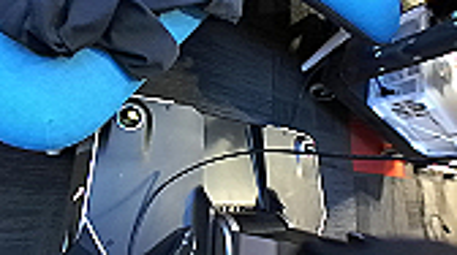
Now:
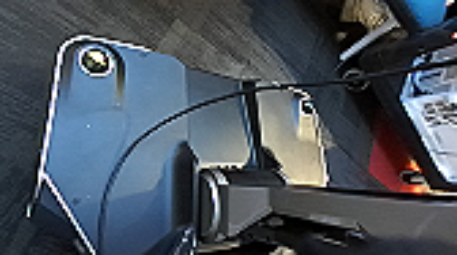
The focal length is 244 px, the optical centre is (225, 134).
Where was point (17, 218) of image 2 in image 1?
out of view
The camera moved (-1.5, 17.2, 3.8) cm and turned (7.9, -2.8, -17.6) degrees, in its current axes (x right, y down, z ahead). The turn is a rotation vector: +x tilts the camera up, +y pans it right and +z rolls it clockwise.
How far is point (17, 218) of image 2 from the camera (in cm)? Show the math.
Match in image 1: out of view, so can't triangulate
Depth ≈ 48.5 cm
